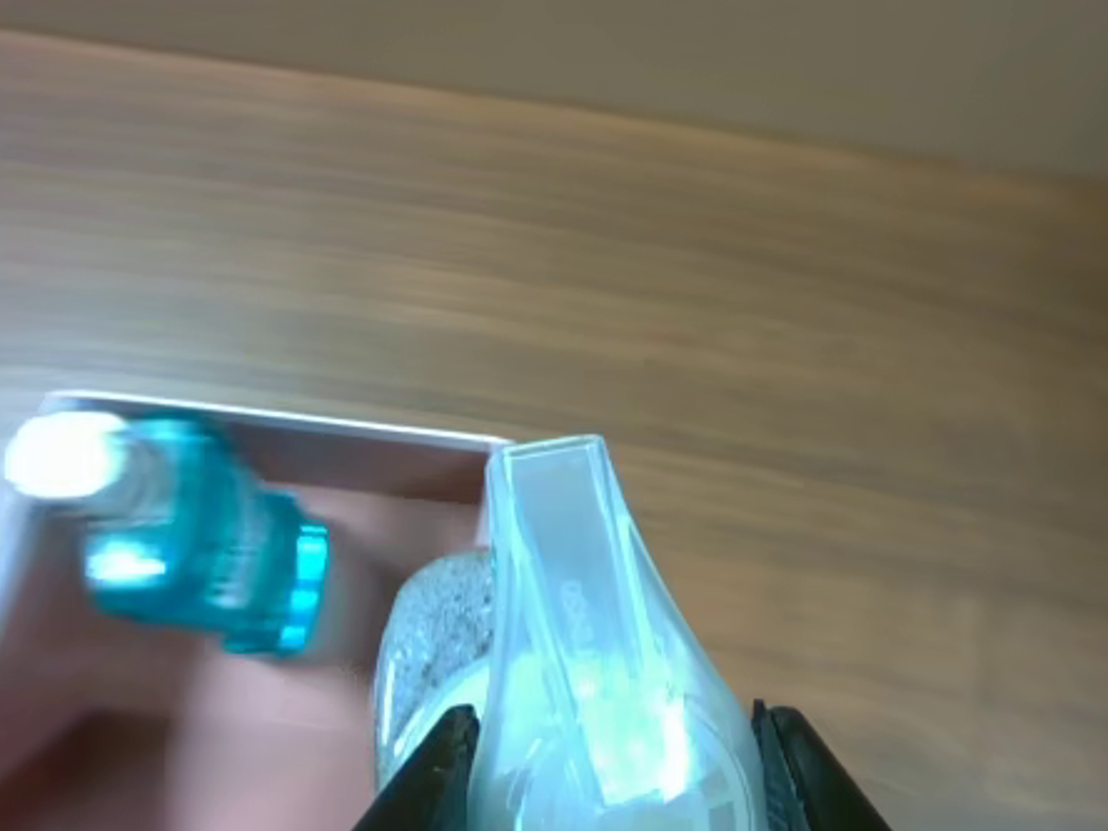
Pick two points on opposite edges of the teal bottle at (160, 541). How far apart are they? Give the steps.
Actual span ≈ 7.4 cm
Endpoints: (135, 621), (199, 418)
Span in pixels = sqrt((199 - 135)^2 + (621 - 418)^2) = 213 px
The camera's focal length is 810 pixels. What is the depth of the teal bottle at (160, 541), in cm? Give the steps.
Depth = focal length * actual span / span in pixels = 810 * 7.4 / 213 = 28.1 cm
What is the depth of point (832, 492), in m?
0.44
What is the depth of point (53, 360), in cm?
44.9
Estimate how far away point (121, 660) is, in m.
0.39
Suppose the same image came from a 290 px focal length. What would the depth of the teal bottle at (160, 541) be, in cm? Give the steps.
Depth = focal length * actual span / span in pixels = 290 * 7.4 / 213 = 10.1 cm
